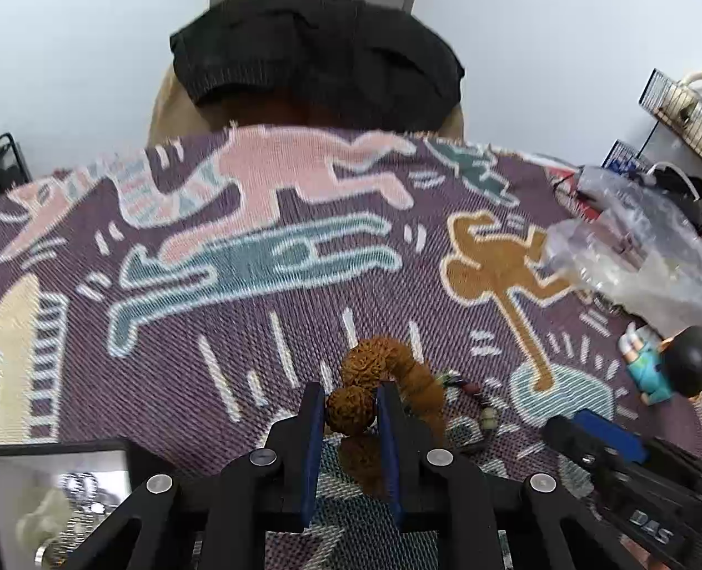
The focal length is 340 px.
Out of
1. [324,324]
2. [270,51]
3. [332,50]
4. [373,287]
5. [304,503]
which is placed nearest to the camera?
[304,503]

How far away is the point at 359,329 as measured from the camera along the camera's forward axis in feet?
0.722

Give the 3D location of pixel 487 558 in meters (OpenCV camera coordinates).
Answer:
(0.024, 0.046, 0.041)

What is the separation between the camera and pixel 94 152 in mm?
1190

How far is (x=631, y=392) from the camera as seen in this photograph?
0.728 feet

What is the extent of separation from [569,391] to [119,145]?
69.82 inches

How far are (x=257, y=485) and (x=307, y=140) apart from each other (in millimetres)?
324

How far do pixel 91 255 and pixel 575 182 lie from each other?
2.018 feet

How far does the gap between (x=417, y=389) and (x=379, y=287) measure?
0.114 m

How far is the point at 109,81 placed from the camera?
978 mm

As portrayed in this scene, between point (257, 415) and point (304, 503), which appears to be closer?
point (304, 503)

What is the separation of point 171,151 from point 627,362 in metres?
0.487

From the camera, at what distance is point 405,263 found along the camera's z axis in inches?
10.35

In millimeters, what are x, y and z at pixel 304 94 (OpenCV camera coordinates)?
(-69, -286, 451)

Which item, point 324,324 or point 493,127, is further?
point 493,127

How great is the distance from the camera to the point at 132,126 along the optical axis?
3.934 feet

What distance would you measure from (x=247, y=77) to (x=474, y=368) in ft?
1.431

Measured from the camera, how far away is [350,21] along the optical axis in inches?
16.71

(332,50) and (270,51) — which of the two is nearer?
(270,51)

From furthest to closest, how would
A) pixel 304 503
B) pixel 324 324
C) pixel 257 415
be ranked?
pixel 324 324, pixel 257 415, pixel 304 503

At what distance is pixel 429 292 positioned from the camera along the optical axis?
0.251 metres

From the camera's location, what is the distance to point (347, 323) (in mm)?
222

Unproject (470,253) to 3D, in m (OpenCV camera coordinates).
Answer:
(0.104, -0.028, 0.287)
